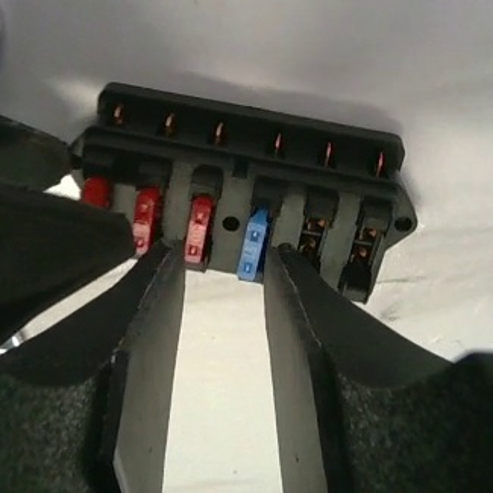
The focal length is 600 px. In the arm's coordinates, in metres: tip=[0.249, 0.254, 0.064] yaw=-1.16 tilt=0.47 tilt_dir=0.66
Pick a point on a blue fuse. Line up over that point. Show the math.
Blue fuse: at (255, 235)
Going straight down, the gripper lands at: (227, 207)
Gap right in the picture ~ 0.009 m
Gap up in the picture ~ -0.007 m
Picture right, in the arm's axes = (cos(yaw), sin(yaw)) = (cos(-1.16), sin(-1.16)) = (0.399, -0.917)
Picture up, in the arm's axes = (-sin(yaw), cos(yaw)) = (0.917, 0.399)
Move = gap right * picture right + gap up * picture up = 0.009 * (0.399, -0.917) + (-0.007) * (0.917, 0.399) = (-0.003, -0.011) m
Goal = tip + move = (0.249, 0.254) + (-0.003, -0.011) = (0.246, 0.243) m
Distance to move = sqrt((-0.003)**2 + (-0.011)**2) = 0.011 m
Lined up before the move (within 0.02 m)? 0.011 < 0.02, so yes
